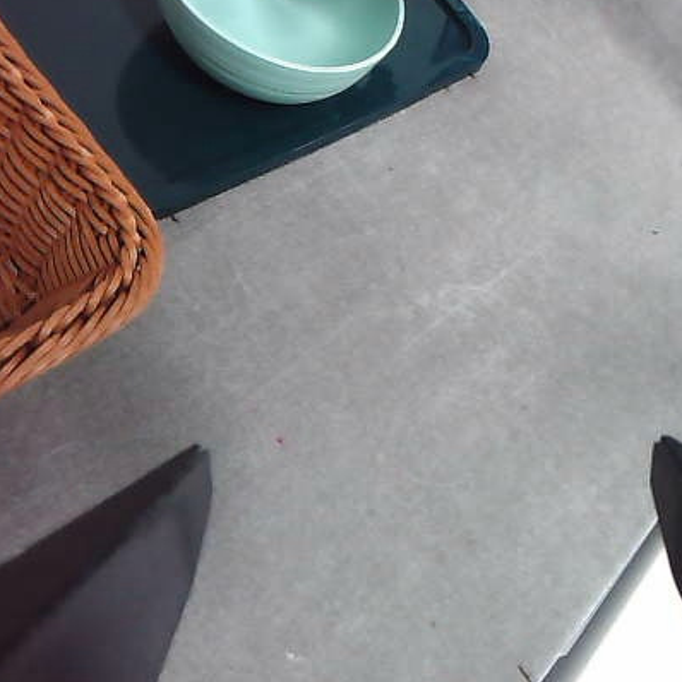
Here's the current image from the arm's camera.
Estimate the straight-line distance from the gripper tips to the basket at <19, 249>. Report lengths in meters. -> 0.241 metres
